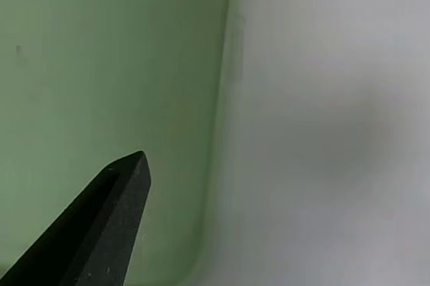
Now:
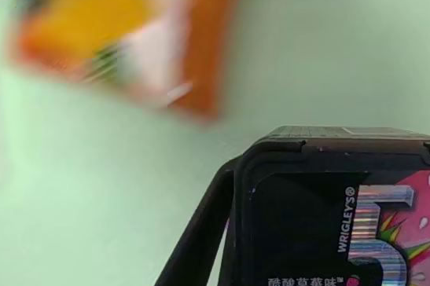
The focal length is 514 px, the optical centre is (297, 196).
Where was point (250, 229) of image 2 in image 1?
moved
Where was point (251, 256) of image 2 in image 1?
moved
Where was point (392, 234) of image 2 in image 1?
out of view
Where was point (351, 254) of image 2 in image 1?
out of view
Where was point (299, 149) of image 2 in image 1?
moved
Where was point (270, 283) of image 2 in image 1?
moved
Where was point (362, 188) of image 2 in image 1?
out of view
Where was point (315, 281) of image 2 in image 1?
out of view
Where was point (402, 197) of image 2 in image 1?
out of view
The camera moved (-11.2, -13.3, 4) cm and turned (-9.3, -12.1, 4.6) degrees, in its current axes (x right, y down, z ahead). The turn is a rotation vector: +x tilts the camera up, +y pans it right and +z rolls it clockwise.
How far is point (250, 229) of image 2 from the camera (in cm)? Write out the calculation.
In image 1: it moved, so can't triangulate
Depth by eye ≈ 9.9 cm
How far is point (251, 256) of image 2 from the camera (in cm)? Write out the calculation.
In image 1: it moved, so can't triangulate
Depth by eye ≈ 9.9 cm
